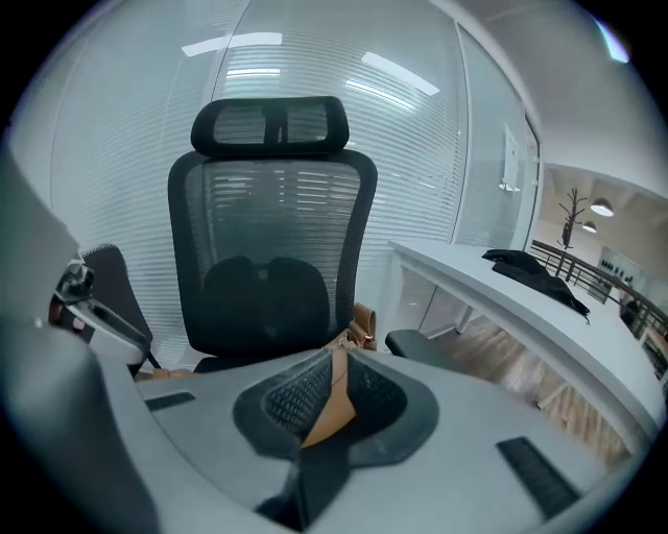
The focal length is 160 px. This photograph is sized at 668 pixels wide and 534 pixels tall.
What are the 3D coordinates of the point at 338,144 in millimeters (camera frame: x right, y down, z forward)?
(7, -283, 303)

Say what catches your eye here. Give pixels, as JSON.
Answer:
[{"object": "tan strip", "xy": [336, 394]}]

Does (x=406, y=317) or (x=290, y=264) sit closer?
(x=290, y=264)

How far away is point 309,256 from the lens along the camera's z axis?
0.360 meters

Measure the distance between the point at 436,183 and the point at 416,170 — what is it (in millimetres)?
131

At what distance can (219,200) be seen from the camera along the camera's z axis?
30.3 cm

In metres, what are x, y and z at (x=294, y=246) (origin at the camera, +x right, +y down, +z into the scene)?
(-0.093, -0.052, 0.350)

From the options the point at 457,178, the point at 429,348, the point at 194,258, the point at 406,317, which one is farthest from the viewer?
the point at 406,317

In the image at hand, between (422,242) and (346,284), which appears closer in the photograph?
(346,284)

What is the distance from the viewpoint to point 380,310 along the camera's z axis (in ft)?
2.477

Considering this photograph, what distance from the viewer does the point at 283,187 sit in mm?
328

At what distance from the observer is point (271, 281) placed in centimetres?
34.8

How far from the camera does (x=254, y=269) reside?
0.336 meters

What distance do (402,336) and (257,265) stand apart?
34.2 cm

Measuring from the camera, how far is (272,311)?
0.362 meters

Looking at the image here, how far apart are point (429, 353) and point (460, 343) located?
129.0cm

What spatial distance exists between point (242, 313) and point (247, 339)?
86 millimetres

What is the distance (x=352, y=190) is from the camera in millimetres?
357
